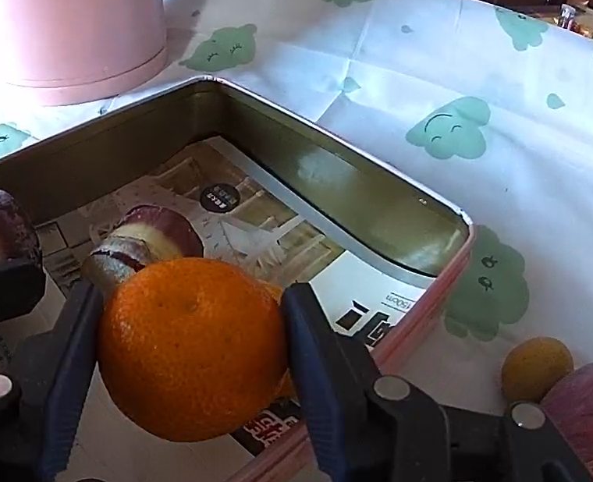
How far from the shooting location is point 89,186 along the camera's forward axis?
0.204 m

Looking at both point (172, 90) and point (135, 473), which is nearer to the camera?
point (135, 473)

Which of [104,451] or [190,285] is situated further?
[104,451]

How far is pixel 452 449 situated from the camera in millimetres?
75

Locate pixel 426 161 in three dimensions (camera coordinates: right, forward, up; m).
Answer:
(0.077, 0.270, 0.044)

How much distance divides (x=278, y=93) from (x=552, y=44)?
206 mm

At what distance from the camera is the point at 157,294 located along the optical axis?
0.348 ft

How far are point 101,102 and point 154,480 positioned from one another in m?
0.240

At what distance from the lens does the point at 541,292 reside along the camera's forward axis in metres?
0.204

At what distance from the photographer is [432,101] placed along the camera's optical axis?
0.300 metres

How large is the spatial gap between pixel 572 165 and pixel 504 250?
0.355ft

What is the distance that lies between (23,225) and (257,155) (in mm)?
128

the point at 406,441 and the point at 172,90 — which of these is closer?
the point at 406,441

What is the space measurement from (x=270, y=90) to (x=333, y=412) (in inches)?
10.33

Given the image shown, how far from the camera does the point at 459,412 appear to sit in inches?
3.30

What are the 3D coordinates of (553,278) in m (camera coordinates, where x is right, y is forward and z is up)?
(0.127, 0.211, -0.022)

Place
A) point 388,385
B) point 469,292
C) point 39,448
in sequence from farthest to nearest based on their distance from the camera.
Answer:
point 469,292
point 388,385
point 39,448

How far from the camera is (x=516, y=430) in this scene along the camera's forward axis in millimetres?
73

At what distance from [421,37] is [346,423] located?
0.984 feet

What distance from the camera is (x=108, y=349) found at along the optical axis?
10.0cm

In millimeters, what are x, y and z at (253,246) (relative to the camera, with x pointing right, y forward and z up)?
(-18, 206, -3)

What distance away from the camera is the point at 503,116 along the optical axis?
0.292 meters

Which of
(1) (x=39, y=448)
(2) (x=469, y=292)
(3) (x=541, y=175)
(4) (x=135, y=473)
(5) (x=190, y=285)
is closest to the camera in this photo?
(1) (x=39, y=448)
